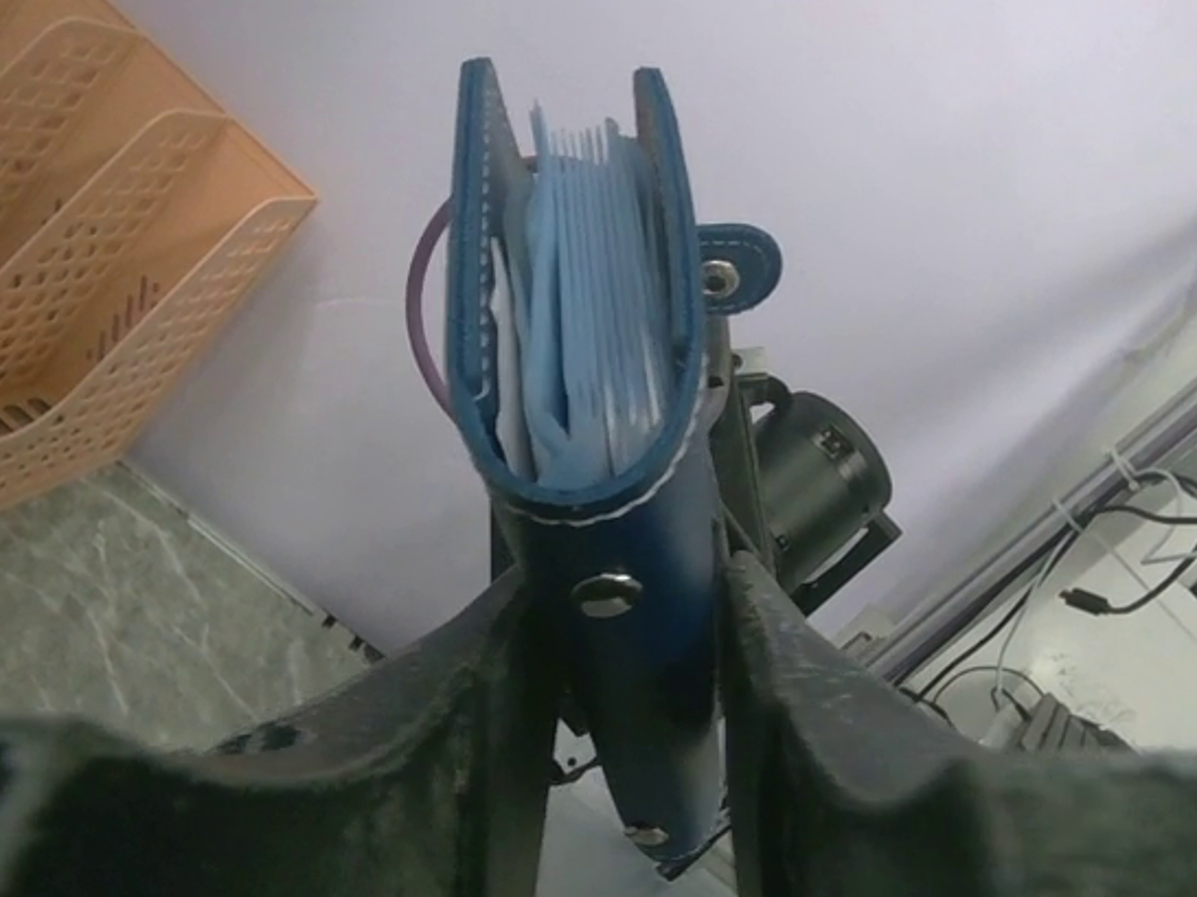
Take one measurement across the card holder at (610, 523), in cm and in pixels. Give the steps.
Physical size: about 2.6 cm
Edge pixels: (474, 465), (706, 450)
Apparent size = sqrt((706 - 474)^2 + (465 - 450)^2) = 232 px
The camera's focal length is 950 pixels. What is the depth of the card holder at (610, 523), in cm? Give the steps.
Depth = focal length * physical size / apparent size = 950 * 2.6 / 232 = 10.6 cm
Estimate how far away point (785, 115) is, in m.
0.713
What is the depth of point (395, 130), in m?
0.707
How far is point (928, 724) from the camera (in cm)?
8.1
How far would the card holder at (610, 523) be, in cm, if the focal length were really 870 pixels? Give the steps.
Depth = focal length * physical size / apparent size = 870 * 2.6 / 232 = 9.8 cm
